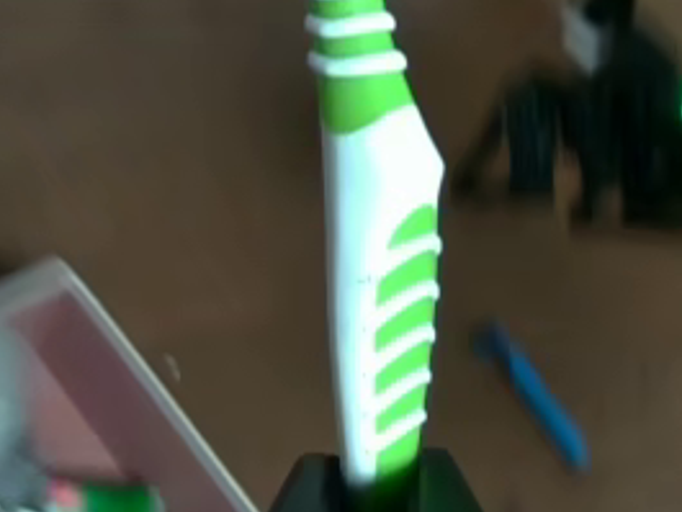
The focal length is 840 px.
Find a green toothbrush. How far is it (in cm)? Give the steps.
Position in the image: (382, 158)
Opposite edges: (328, 197), (439, 190)
Span in the image = sqrt((439 - 328)**2 + (197 - 190)**2) = 111 px
Actual span ~ 1.1 cm
Distance = focal length * actual span / span in the image = 840 * 1.1 / 111 = 8.3 cm
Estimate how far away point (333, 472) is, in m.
0.088
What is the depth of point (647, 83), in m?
0.391
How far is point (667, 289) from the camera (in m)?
0.761
